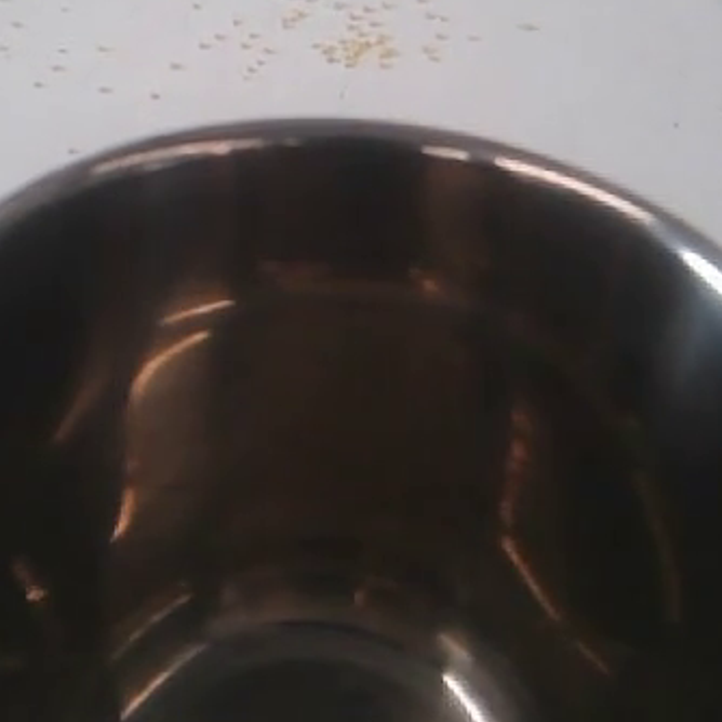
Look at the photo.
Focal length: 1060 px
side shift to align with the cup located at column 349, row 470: Right by 0.4 centimeters
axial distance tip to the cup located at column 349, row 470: 0.6 centimeters
